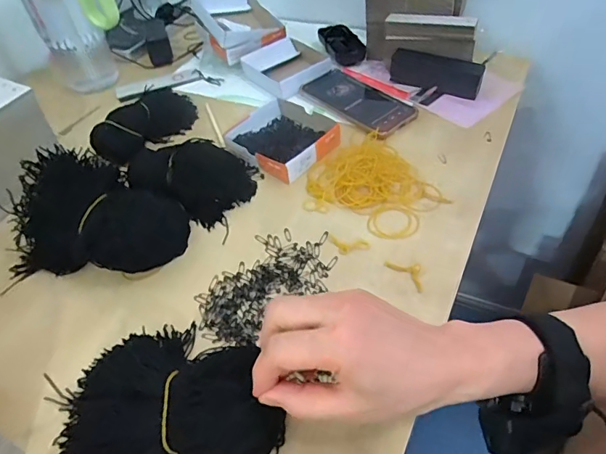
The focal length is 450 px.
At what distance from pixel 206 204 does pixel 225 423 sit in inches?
10.19

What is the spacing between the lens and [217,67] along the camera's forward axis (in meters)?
0.749

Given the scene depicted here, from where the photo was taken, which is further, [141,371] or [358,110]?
[358,110]

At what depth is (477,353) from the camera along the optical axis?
27.4 cm

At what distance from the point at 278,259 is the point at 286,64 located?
1.323ft

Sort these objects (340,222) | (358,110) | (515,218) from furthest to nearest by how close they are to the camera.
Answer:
(515,218) → (358,110) → (340,222)

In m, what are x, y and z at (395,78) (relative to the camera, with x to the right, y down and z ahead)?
(0.139, -0.221, 0.655)

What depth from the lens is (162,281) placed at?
0.452m

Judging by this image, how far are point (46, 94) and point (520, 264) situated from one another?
1051 mm

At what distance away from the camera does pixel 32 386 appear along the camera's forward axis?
39.0 centimetres

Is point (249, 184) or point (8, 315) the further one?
point (249, 184)

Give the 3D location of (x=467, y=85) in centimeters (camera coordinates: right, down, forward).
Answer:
(23.3, -20.0, 61.5)

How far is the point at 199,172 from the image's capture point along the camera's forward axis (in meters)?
0.516

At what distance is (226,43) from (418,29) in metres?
0.290

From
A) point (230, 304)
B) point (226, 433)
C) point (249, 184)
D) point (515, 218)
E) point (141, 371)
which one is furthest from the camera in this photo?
point (515, 218)

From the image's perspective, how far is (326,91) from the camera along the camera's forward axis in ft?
2.132

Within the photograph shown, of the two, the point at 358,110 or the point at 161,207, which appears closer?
the point at 161,207

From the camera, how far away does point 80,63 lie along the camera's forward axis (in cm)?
73.3

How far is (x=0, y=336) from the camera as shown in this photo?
43.2cm

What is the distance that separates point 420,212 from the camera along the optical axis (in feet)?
1.542

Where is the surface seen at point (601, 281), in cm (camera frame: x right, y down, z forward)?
(55.2, 10.1, 78.3)

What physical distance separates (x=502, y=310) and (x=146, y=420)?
1.077m

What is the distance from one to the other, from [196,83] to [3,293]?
410mm
